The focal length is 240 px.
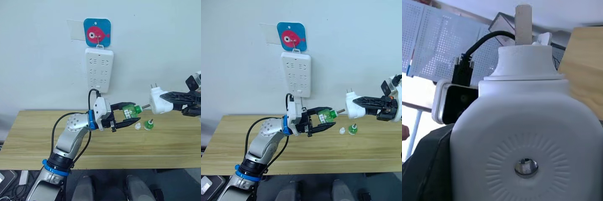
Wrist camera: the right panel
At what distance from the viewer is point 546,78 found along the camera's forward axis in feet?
0.286

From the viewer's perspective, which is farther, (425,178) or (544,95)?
(544,95)

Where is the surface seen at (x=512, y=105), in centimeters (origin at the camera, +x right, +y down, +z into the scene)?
(0.3, 0.2, 8.0)

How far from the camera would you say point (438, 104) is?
23.4 centimetres

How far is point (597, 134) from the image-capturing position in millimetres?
81

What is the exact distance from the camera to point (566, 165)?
3.18 inches

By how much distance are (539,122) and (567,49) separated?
708 mm

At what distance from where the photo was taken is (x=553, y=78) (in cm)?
8.8

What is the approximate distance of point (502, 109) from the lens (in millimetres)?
80

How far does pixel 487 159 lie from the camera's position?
0.266ft

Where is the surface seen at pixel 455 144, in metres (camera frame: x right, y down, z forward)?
(-0.016, 0.015, 0.081)

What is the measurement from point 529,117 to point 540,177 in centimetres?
2.2

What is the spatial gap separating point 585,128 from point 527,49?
0.035 metres

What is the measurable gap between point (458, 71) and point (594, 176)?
182 millimetres

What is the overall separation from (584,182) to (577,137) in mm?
16

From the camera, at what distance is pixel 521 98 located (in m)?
0.081

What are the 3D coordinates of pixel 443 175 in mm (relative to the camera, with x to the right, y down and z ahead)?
(-19, 24, 76)

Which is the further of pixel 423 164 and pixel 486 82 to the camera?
pixel 486 82

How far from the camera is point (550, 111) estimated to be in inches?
3.09
